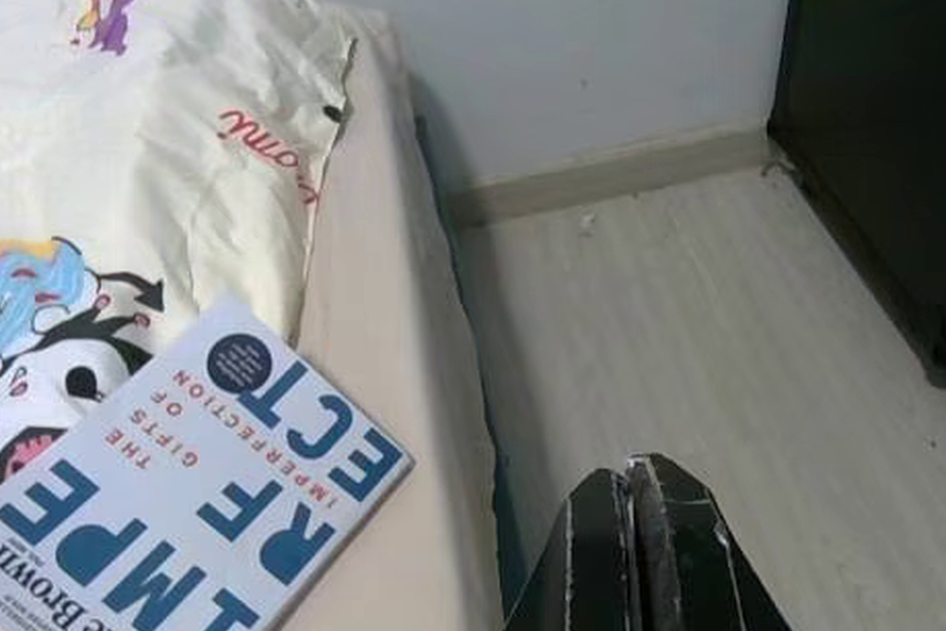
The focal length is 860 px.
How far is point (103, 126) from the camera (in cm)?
65.1
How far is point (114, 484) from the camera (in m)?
0.445
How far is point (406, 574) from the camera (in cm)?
48.0
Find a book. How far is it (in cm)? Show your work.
Position in the image: (159, 516)
Edges: (70, 428), (284, 614)
Apparent size = sqrt((284 - 70)^2 + (614 - 428)^2) = 284 px
True size: about 14.9 cm
Distance from the camera = focal length * true size / apparent size = 860 * 14.9 / 284 = 45.1 cm
